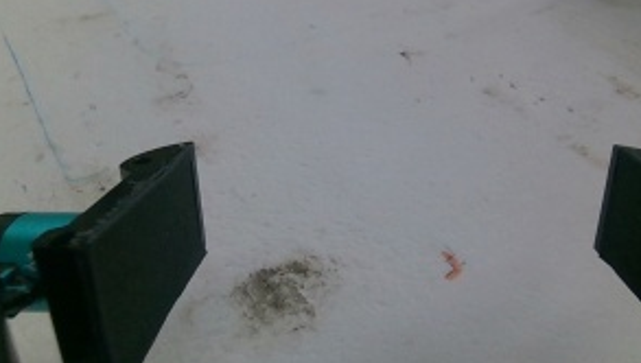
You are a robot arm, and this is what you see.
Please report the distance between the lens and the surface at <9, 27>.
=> 26cm
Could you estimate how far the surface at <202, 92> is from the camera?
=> 22cm
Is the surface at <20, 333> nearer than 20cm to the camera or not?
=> yes
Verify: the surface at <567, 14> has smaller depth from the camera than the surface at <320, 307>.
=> no
